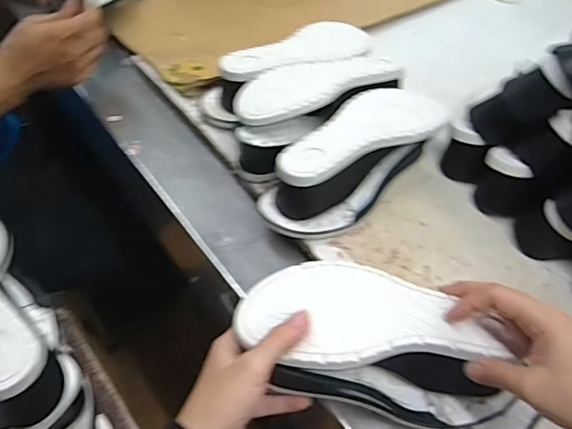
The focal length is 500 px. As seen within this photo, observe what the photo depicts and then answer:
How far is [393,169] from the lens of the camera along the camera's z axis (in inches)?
22.29

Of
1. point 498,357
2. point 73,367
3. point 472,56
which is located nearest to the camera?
point 498,357

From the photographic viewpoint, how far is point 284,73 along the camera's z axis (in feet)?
1.92

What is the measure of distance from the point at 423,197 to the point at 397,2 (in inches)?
17.60

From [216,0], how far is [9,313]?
62.9 cm

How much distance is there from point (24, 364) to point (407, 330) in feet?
0.91

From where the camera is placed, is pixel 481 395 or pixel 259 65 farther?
pixel 259 65

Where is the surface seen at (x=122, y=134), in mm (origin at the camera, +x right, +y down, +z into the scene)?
(-206, -103, 635)

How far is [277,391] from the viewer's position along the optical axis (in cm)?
42.2

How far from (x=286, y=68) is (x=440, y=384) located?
15.01 inches

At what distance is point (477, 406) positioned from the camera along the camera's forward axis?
433 mm

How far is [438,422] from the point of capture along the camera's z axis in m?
0.42

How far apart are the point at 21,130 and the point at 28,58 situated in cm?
32.5

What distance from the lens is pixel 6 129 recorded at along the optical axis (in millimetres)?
812

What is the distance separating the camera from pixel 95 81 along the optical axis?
27.37 inches

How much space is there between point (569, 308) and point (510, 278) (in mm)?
66

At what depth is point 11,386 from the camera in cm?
34.8

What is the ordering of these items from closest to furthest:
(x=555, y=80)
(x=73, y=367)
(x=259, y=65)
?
(x=73, y=367), (x=555, y=80), (x=259, y=65)

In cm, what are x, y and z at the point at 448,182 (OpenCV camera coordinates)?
(19.5, -4.0, 59.7)

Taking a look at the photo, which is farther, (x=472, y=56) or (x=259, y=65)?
(x=472, y=56)

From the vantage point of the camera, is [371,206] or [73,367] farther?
[371,206]

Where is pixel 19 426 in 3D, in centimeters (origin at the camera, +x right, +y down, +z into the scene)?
(-19.5, 15.5, 38.7)

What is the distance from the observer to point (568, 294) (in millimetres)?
519
